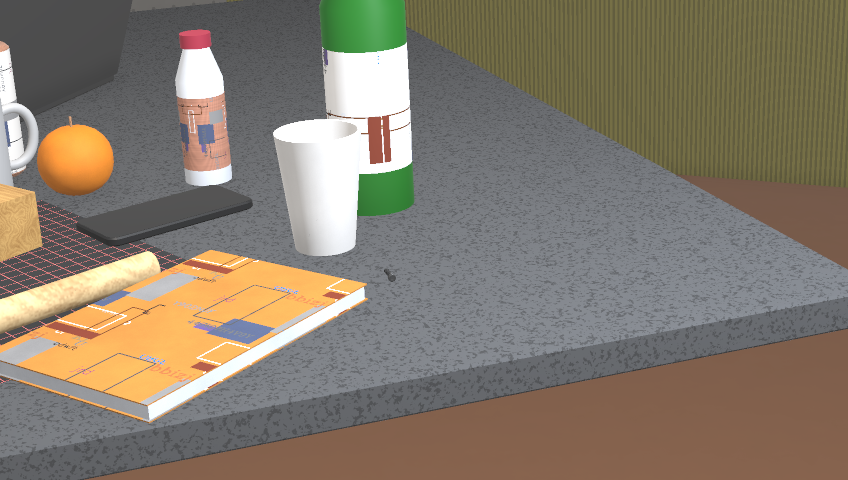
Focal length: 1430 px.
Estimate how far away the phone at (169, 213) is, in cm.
135.8
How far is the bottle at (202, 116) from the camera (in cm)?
139.3
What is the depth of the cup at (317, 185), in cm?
125.0
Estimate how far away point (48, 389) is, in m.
0.978
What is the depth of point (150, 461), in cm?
93.0
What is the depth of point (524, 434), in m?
2.791
